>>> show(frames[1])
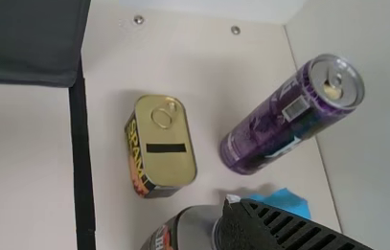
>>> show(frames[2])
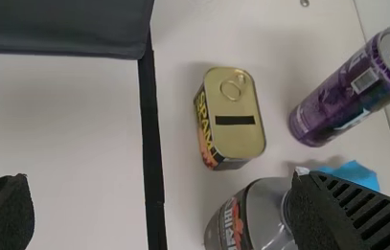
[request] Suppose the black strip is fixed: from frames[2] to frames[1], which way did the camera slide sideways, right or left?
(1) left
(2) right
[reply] 2
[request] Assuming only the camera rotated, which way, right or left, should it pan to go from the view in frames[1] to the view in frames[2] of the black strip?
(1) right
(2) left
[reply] 2
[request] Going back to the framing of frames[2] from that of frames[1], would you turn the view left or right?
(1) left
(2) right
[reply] 1
